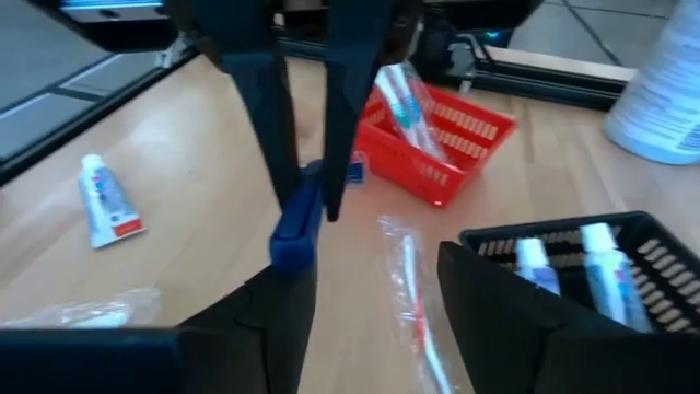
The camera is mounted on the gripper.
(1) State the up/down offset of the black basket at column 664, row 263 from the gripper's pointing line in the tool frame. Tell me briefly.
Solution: Target offset 75 mm down.
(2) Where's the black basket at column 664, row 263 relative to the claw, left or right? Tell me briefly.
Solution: It's right for the black basket at column 664, row 263.
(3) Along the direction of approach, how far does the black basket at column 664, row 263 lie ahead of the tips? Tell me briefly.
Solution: Approx. 118 mm.
